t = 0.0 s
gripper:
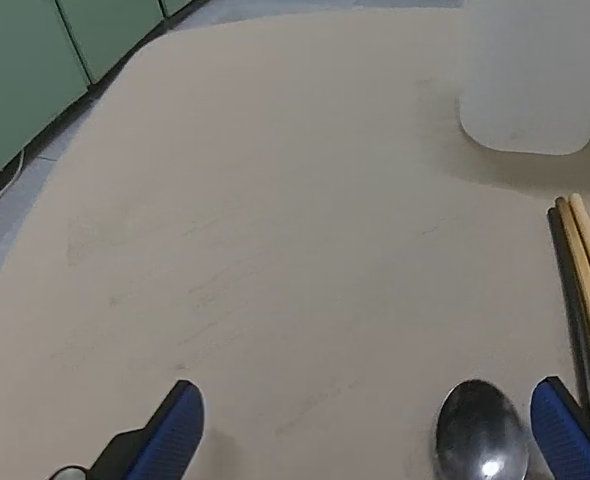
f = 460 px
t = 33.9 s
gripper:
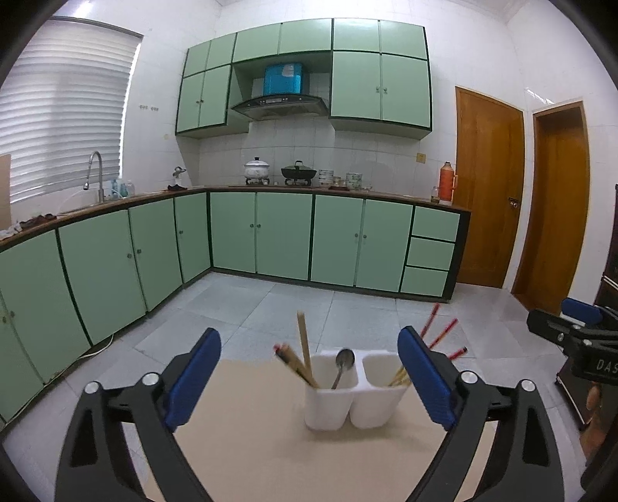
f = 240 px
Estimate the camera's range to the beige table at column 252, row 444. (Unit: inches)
11
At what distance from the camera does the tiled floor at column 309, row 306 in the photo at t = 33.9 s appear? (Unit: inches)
65
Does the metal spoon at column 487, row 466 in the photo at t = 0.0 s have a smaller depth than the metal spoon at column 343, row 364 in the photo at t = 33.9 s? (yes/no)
yes
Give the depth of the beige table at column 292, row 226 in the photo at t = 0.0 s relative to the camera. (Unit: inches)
7
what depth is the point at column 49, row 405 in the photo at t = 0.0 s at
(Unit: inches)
6
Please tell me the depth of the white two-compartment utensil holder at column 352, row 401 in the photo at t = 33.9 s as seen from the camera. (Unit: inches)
11
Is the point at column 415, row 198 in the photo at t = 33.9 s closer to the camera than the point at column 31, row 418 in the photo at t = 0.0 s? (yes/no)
no
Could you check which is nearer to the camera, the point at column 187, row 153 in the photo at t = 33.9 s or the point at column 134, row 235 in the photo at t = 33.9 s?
point at column 134, row 235 in the photo at t = 33.9 s
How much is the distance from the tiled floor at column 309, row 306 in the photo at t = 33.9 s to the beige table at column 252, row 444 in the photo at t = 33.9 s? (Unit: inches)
55
